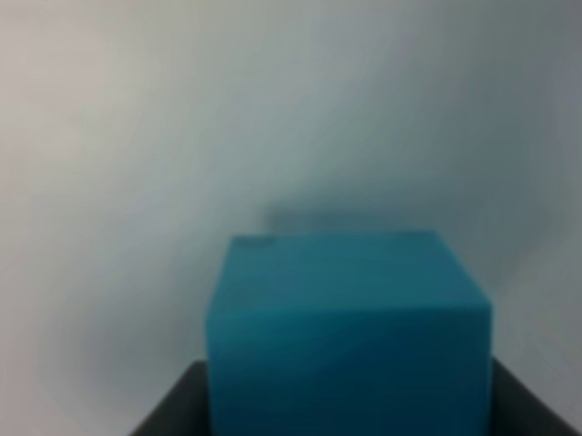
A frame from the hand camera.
At what distance from the camera does the surface at (x=445, y=68) appear?
(A) 34 mm
(B) 88 mm
(C) 142 mm
(D) 55 mm
C
Range to the sky blue cube @ (x=347, y=361)?
(A) 104 mm
(B) 56 mm
A
Check whether the distance from the camera to the surface at (x=424, y=407) is below 55 mm.
(A) Yes
(B) No
B
Not the pixel distance, the real one: how far is the surface at (x=342, y=376) from the surface at (x=219, y=201)?
(A) 56 mm
(B) 18 mm
(C) 31 mm
(D) 10 mm
A
The surface at (x=364, y=410) — depth?
(A) 71 mm
(B) 48 mm
(C) 32 mm
(D) 105 mm
D
